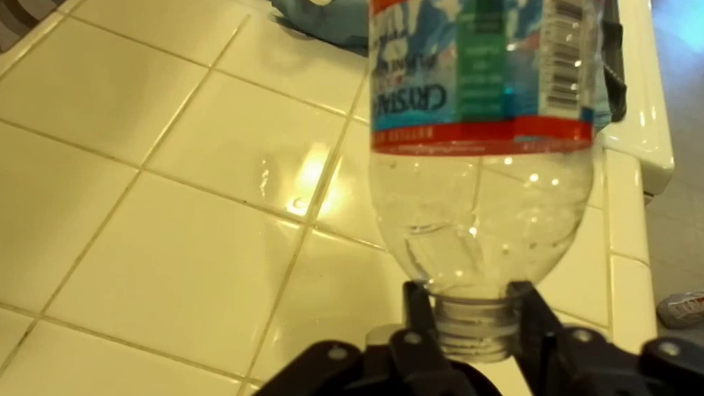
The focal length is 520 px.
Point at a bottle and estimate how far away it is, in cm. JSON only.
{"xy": [482, 61], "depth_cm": 12.8}
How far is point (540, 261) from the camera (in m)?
0.147
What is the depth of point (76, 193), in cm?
31.6
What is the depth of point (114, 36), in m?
0.401
